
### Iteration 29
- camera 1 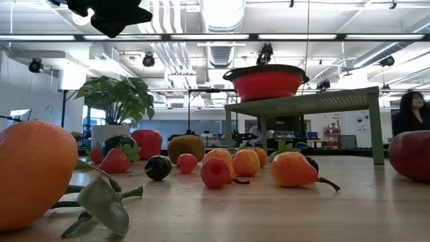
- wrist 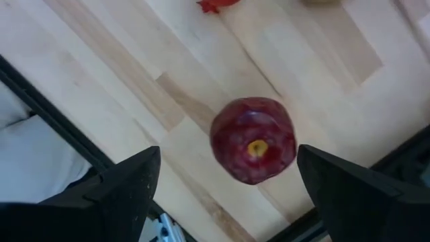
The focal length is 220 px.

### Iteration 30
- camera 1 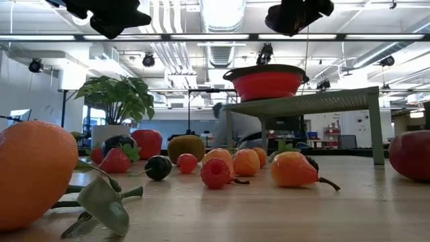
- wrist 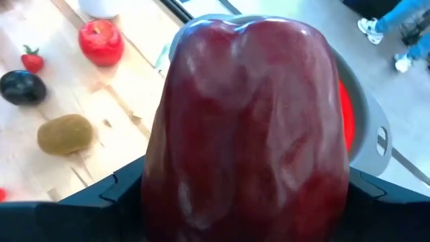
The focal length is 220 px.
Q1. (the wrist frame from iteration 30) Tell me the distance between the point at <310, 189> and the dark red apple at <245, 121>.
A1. 26 mm or so.


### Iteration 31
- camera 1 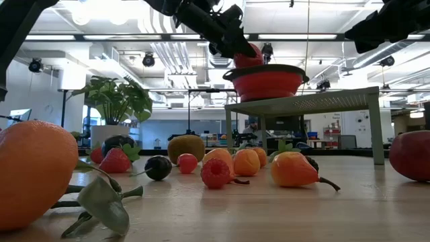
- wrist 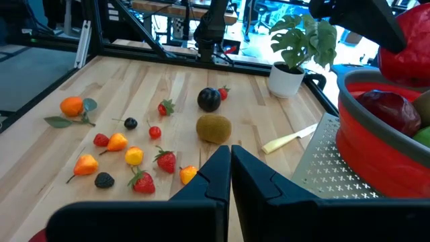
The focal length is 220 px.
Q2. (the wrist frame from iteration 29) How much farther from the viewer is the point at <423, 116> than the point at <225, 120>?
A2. It's 63 mm deeper.

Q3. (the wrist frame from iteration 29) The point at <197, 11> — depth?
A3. Looks like 201 mm.

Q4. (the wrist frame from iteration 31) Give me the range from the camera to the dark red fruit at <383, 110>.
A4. It's roughly 215 mm from the lens.

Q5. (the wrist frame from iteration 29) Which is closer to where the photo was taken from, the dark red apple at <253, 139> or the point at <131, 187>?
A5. Looks like the point at <131, 187>.

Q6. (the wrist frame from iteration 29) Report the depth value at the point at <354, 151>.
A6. It's about 230 mm away.

